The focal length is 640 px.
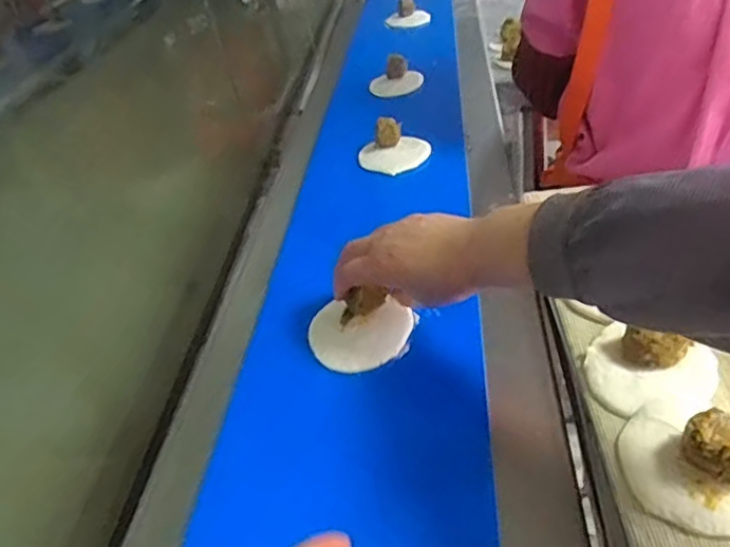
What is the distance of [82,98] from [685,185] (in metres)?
2.326

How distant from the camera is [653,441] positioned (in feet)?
1.251

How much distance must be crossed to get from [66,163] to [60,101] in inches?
8.24

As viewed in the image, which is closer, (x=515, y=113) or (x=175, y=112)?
(x=515, y=113)

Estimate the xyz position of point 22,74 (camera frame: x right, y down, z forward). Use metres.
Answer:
(-1.105, -0.646, 2.161)

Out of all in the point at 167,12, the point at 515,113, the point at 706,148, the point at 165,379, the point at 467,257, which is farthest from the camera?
the point at 167,12

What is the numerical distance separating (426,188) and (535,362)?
1.330 ft

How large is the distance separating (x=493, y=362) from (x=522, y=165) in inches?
34.52

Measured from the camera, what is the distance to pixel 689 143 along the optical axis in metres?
0.696

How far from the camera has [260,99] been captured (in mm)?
2227

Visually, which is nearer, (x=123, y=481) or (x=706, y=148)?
(x=706, y=148)

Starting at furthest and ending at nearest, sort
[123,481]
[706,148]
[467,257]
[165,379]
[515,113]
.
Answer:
[165,379] > [515,113] > [123,481] > [706,148] > [467,257]

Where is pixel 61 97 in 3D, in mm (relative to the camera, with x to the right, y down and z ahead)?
(-1025, -597, 2254)

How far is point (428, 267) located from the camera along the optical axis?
18.05 inches

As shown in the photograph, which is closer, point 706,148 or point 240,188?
point 706,148

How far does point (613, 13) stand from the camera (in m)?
0.656

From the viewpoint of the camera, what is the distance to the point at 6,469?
5.440 ft

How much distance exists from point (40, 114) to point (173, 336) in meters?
1.105

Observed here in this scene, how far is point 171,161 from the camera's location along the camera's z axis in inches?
92.21

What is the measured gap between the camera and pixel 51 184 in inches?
86.53

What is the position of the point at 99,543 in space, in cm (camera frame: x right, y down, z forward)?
(-37.0, 37.9, 92.8)

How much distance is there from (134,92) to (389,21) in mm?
1306

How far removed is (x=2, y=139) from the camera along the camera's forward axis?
2.172 metres
